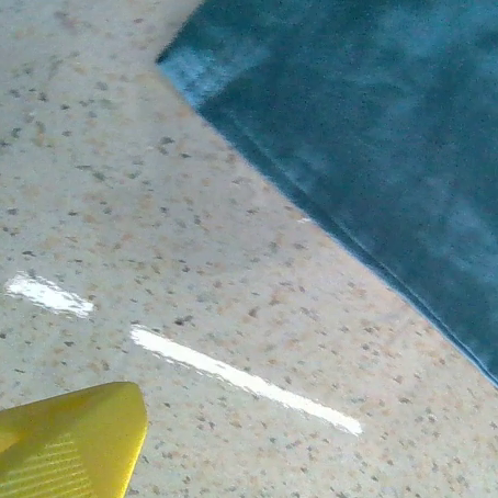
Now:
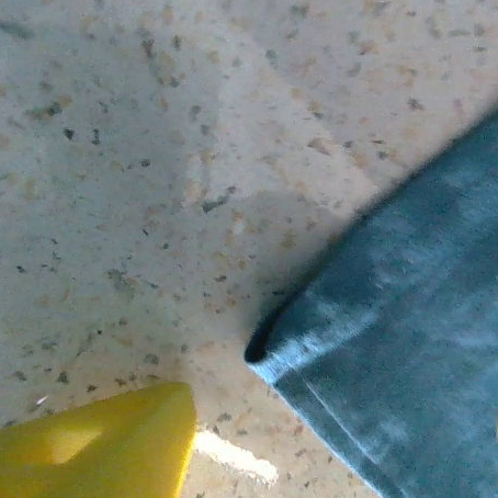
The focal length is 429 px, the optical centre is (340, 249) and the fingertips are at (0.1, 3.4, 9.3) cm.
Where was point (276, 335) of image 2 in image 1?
[176, 43]
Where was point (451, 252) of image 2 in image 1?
out of view
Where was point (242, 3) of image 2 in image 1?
out of view
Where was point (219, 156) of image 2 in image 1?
out of view
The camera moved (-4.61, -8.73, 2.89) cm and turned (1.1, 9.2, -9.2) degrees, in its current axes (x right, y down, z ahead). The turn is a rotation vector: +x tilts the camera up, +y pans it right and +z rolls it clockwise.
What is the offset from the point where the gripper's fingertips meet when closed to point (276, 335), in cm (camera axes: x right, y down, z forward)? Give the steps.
Same point in image 1: (176, 43)
Lens distortion: small
Without the rotation = (176, 43) rotated by (-1.1, -9.2, 9.2) degrees = (132, 8)
Disparity in y = 8 − 335 = -327 px
Pixels from centre = 8 − 249 = -241 px
Depth = (focal length × move down − pixels from centre × move ahead) / disparity = (429 × (-8.73) − (-241) × 2.89) / (-327) = (-3745.17 − (-696.49)) / (-327) = -3048.68 / (-327) = 9.3 cm
Right of the camera = (x − centre x) × depth / focal length = (276 − 340) × 9.3 / 429 = -1.4 cm
Down from the camera = (y − centre y) × depth / focal length = (335 − 249) × 9.3 / 429 = 1.9 cm
Offset = (right, down, depth) − fingertips = (-1.4, 1.9, 9.3) − (0.1, 3.4, 9.3) = (-1.5, -1.5, 0.0) cm
Between the fingers? maybe
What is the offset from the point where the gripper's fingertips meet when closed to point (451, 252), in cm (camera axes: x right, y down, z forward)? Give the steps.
Same point in image 1: out of view, so can't triangulate
Estimated depth ≈ 11.6 cm
Right of the camera = (x − centre x) × depth / focal length = (451 − 340) × 11.6 / 429 = 3.0 cm
Down from the camera = (y − centre y) × depth / focal length = (252 − 249) × 11.6 / 429 = 0.1 cm
Offset = (right, down, depth) − fingertips = (3.0, 0.1, 11.6) − (0.1, 3.4, 9.3) = (2.9, -3.3, 2.3) cm
Between the fingers? no
